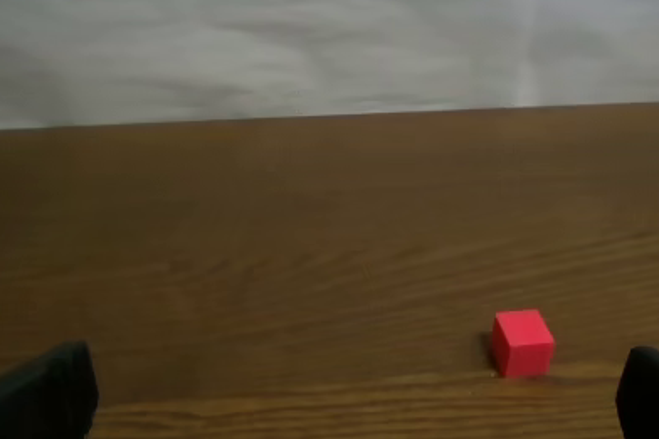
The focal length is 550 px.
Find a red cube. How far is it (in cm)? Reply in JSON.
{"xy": [525, 342], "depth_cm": 29.9}
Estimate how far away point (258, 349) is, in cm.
32.8
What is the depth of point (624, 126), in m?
0.60
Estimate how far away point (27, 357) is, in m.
0.32
